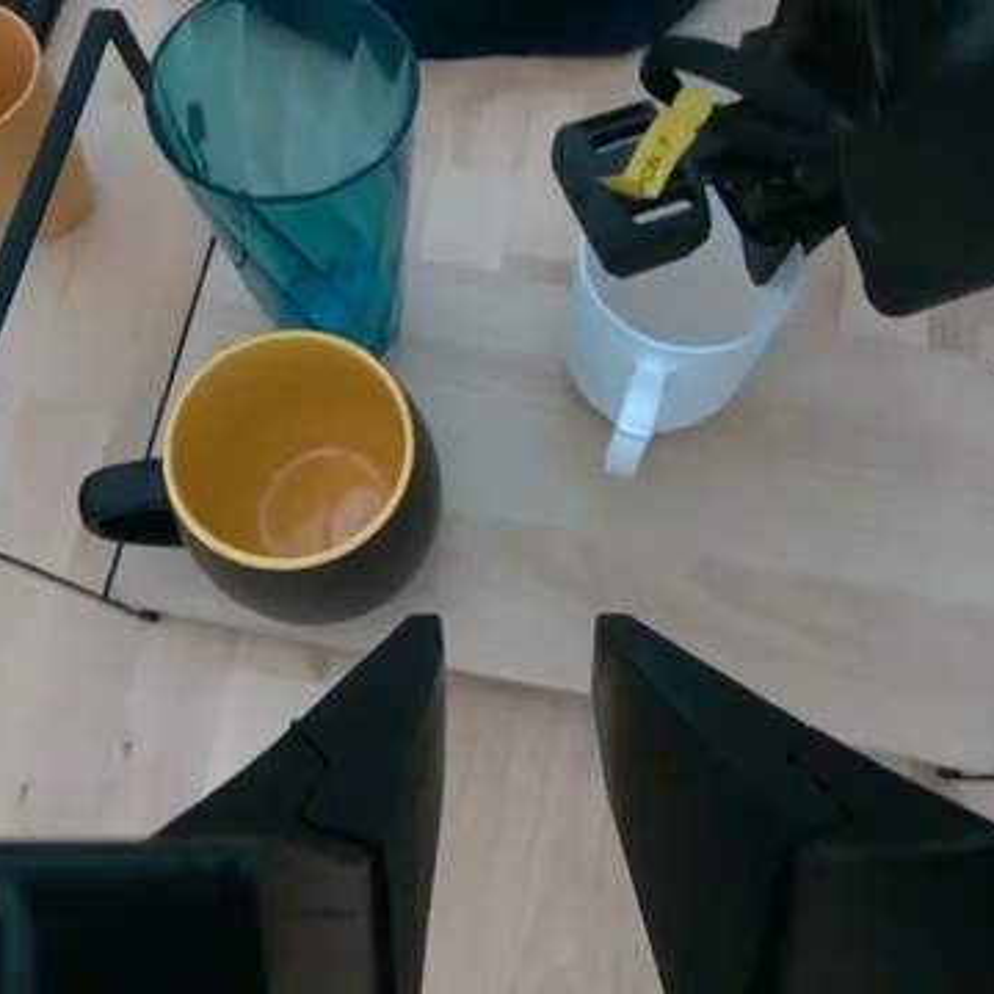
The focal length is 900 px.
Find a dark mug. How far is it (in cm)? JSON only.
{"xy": [288, 484], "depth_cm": 40.3}
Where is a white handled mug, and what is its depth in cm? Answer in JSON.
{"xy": [675, 374], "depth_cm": 34.5}
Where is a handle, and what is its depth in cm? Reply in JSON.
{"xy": [122, 512], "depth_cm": 32.6}
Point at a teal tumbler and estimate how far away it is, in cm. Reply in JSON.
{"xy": [283, 86], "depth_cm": 34.0}
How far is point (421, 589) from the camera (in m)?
0.404
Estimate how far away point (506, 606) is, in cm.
40.1
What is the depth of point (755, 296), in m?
0.346
